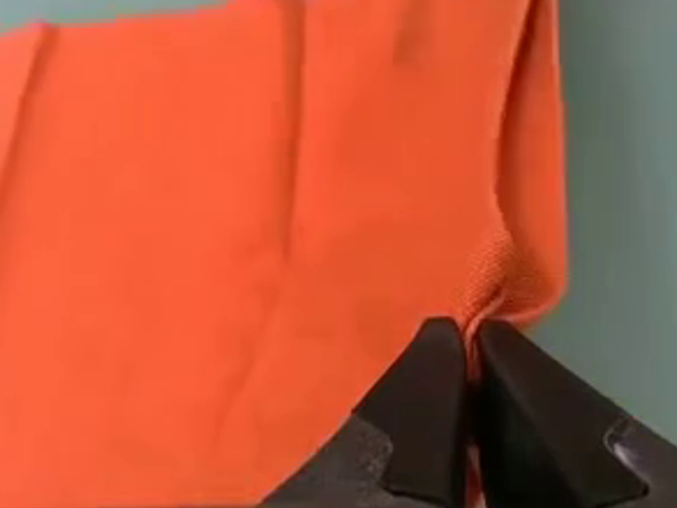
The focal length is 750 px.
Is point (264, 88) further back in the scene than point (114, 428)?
yes
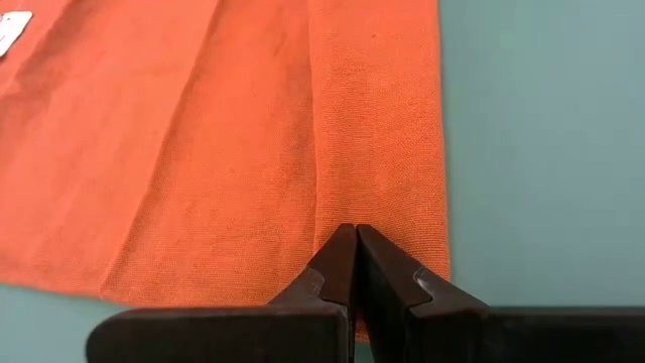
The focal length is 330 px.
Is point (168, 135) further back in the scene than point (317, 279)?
yes
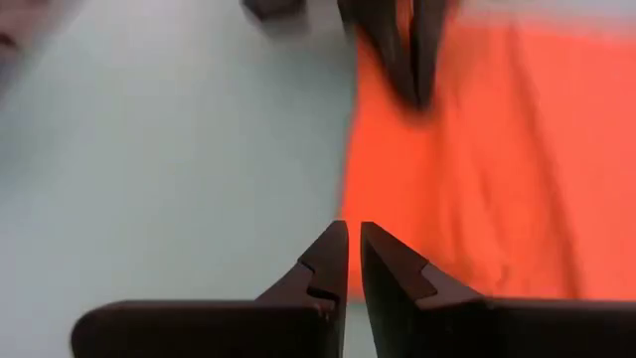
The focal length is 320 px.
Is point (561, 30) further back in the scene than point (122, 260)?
yes
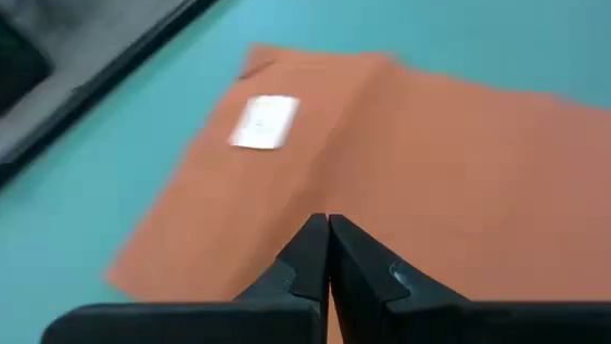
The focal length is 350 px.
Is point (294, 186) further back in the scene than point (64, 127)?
no
